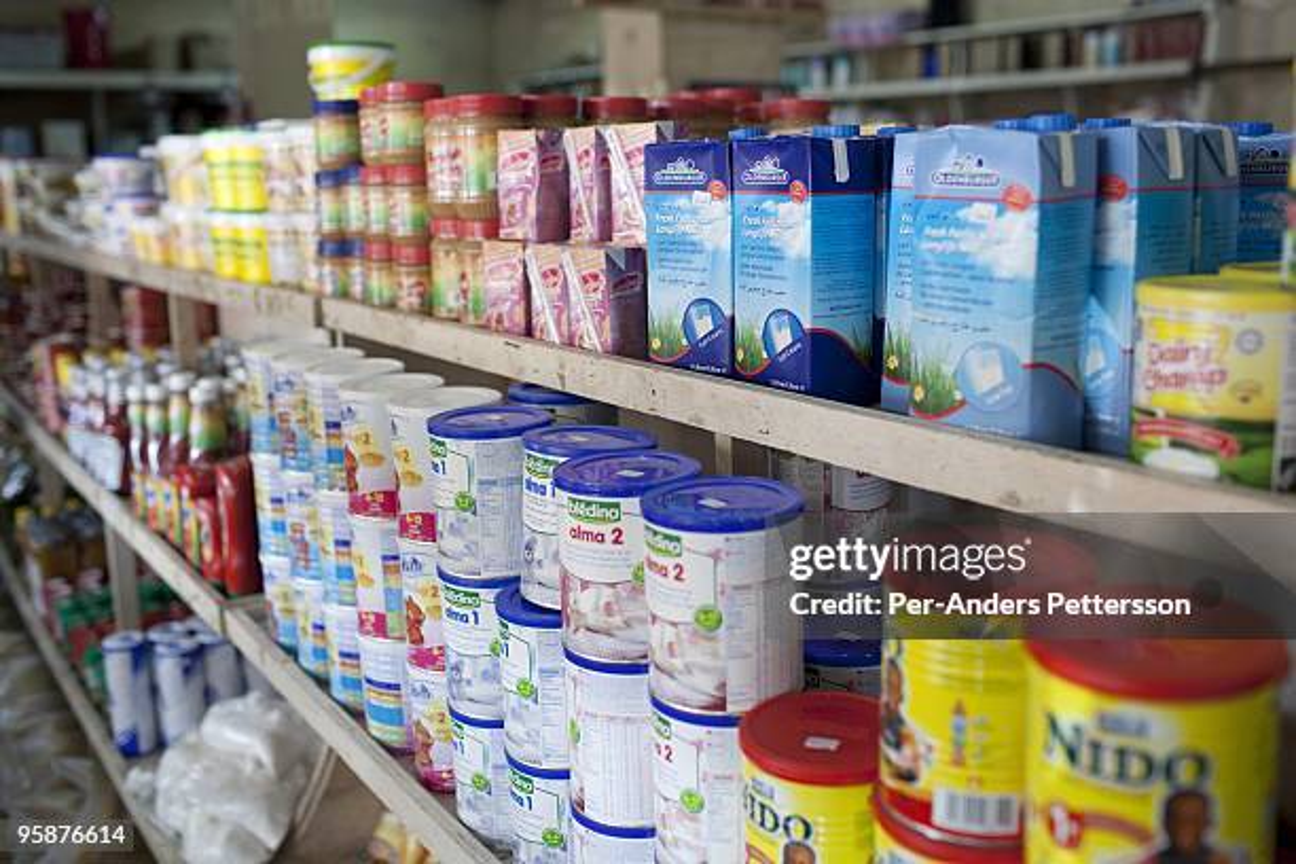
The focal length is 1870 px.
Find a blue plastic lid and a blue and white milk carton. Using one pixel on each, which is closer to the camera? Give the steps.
Blue plastic lid: pixel (723, 505), depth ≈ 128.6 cm
Blue and white milk carton: pixel (1129, 257), depth ≈ 113.0 cm
Depths: 113.0 < 128.6
Answer: blue and white milk carton
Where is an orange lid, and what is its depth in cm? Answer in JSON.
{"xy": [814, 738], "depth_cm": 122.9}
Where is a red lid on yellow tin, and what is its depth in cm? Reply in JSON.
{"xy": [1163, 666], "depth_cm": 101.6}
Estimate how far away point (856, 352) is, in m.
1.322
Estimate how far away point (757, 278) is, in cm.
133.6
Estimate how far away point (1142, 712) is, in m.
0.996
